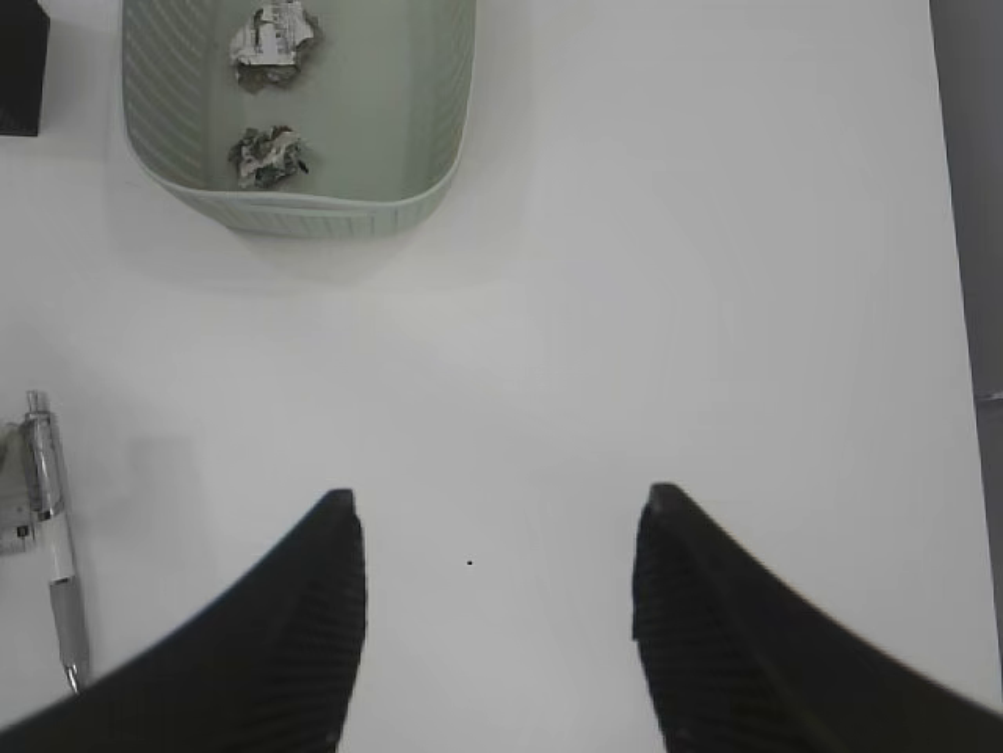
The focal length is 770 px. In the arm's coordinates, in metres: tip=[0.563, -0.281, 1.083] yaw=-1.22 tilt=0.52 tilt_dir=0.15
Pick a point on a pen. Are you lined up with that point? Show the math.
Pen: at (43, 458)
Where the gripper would land: (426, 440)
Error right in the image ≈ -0.190 m
Error up in the image ≈ -0.005 m
Image right, in the arm's axes = (cos(yaw), sin(yaw)) = (cos(-1.22), sin(-1.22)) = (0.344, -0.939)
Image up, in the arm's axes = (-sin(yaw), cos(yaw)) = (0.939, 0.344)
Move = error right * image right + error up * image up = -0.190 * (0.344, -0.939) + (-0.005) * (0.939, 0.344) = (-0.070, 0.177) m
Goal = tip + move = (0.563, -0.281) + (-0.070, 0.177) = (0.493, -0.104) m
Length of the move = sqrt((-0.070)^2 + 0.177^2) = 0.190 m
Lined up (within 0.02 m)? 0.190 >= 0.02, so no
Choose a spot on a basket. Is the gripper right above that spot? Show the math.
Basket: at (378, 98)
Where the gripper would land: (426, 440)
Error right in the image ≈ -0.026 m
Error up in the image ≈ 0.197 m
Image right, in the arm's axes = (cos(yaw), sin(yaw)) = (cos(-1.22), sin(-1.22)) = (0.344, -0.939)
Image up, in the arm's axes = (-sin(yaw), cos(yaw)) = (0.939, 0.344)
Move = error right * image right + error up * image up = -0.026 * (0.344, -0.939) + 0.197 * (0.939, 0.344) = (0.176, 0.092) m
Goal = tip + move = (0.563, -0.281) + (0.176, 0.092) = (0.739, -0.189) m
Length of the move = sqrt(0.176^2 + 0.092^2) = 0.199 m
Lined up (within 0.02 m)? 0.199 >= 0.02, so no
